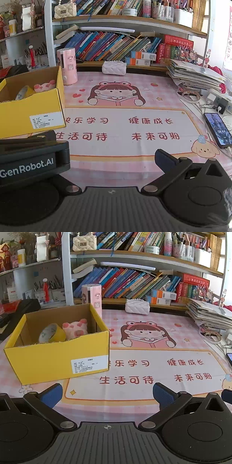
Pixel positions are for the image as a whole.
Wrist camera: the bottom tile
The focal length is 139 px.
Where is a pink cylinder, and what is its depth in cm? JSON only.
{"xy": [92, 297], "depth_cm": 51.7}
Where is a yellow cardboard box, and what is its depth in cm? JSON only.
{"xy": [56, 363], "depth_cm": 30.0}
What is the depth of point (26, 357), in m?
0.27
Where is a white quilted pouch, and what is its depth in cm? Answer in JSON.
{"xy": [137, 307], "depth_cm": 65.9}
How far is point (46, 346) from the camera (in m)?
0.27
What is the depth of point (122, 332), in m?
0.53
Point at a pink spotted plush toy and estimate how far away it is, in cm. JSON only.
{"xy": [75, 329], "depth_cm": 41.2}
